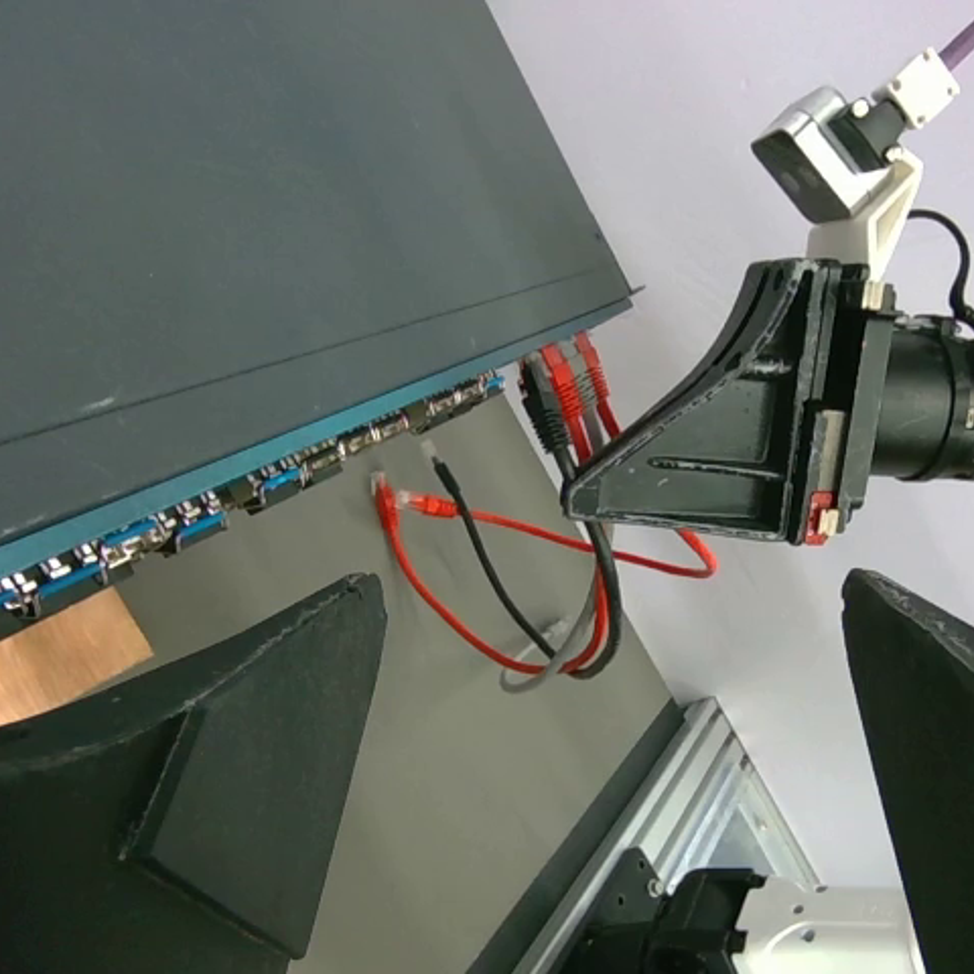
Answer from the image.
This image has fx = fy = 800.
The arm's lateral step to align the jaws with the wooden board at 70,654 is 10.5in to the left.
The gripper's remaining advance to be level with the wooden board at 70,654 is 4.1in.
